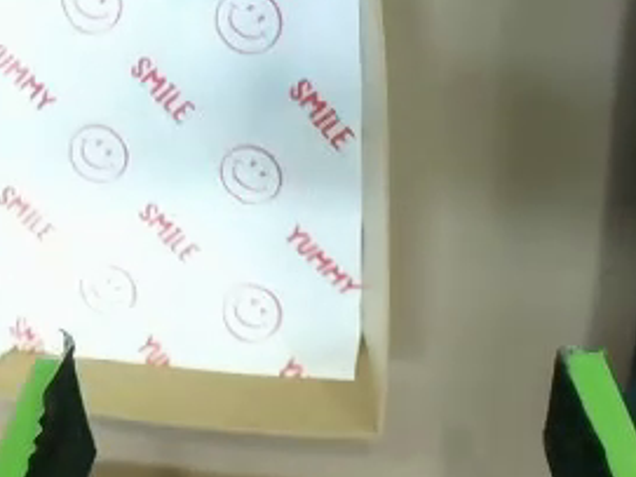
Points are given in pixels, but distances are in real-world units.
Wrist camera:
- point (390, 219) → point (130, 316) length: 87 millimetres
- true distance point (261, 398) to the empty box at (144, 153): 78 millimetres
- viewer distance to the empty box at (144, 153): 234 millimetres
